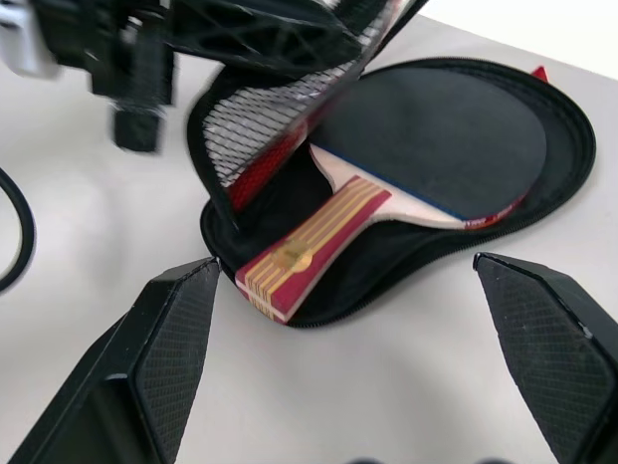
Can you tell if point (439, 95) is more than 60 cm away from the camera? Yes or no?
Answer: no
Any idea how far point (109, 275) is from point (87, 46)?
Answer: Straight line: 12.8 cm.
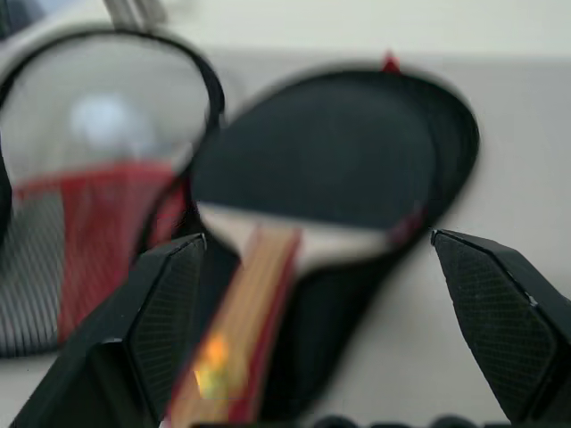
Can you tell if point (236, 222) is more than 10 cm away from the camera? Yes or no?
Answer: yes
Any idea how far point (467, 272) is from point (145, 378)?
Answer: Straight line: 7.6 cm.
